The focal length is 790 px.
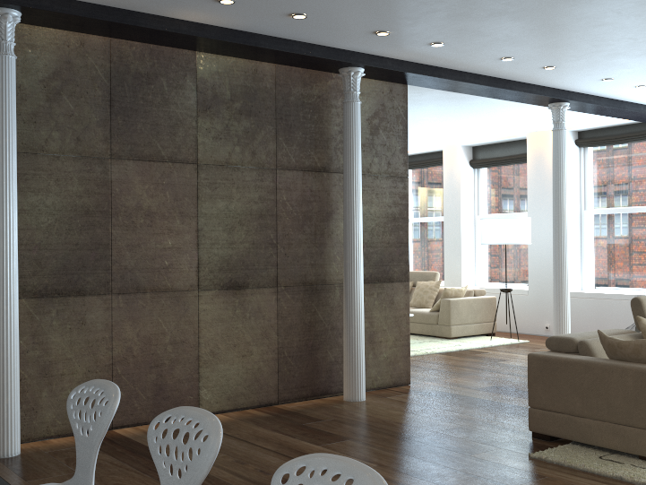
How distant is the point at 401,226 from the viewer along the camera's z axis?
25.0 feet

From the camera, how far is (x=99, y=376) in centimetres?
580

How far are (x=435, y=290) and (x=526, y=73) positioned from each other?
5.11 metres

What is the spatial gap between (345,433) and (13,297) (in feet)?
8.05

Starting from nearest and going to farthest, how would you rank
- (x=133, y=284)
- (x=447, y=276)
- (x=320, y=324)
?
(x=133, y=284) → (x=320, y=324) → (x=447, y=276)

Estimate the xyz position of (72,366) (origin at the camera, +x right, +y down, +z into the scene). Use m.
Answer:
(-1.80, 0.88, 5.68)

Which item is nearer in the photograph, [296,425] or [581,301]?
[296,425]

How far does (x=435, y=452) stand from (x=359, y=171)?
2688mm

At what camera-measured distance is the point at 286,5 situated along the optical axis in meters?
5.46

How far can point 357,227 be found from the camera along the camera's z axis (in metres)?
6.91

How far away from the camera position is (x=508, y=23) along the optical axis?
5.95m

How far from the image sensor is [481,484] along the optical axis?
4446mm

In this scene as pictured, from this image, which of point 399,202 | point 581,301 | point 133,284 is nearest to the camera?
point 133,284

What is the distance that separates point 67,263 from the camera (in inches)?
223

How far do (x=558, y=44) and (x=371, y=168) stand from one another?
1.96 m

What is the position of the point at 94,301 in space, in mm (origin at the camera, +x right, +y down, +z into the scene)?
(-1666, 431, 5789)

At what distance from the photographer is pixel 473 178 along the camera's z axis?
521 inches

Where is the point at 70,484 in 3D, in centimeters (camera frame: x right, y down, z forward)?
(-95, 91, 299)

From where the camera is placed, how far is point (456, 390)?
24.2 ft

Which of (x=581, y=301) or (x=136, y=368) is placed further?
(x=581, y=301)

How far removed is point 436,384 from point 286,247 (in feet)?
7.03

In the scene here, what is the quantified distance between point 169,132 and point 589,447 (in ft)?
12.4

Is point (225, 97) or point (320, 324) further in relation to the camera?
point (320, 324)
